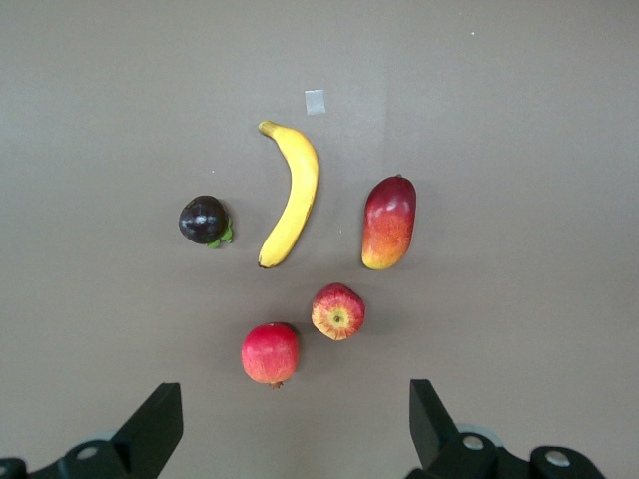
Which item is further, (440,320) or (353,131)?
(440,320)

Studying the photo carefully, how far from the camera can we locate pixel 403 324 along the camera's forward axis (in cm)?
54.5

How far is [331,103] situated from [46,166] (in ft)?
1.302

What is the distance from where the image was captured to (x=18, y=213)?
21.05 inches

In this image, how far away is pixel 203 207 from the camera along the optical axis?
0.480 metres

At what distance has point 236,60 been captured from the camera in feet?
1.619

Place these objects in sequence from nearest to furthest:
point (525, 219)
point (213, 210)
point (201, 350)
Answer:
point (213, 210) < point (525, 219) < point (201, 350)

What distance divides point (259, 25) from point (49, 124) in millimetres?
309

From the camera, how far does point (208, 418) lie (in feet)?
1.904

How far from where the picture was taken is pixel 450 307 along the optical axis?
0.539 metres

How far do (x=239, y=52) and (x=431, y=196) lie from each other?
31.1 centimetres

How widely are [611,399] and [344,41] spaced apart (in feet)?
2.044

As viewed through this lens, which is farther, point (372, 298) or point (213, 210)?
point (372, 298)

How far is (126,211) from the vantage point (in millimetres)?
530

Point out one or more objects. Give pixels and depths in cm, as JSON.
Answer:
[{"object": "fruits", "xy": [295, 195], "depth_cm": 49.1}]

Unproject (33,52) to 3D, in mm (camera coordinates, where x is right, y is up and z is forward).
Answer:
(-375, 248, 498)

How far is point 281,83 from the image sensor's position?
19.56 inches

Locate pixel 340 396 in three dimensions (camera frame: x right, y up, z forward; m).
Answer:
(0.027, -0.225, 0.567)
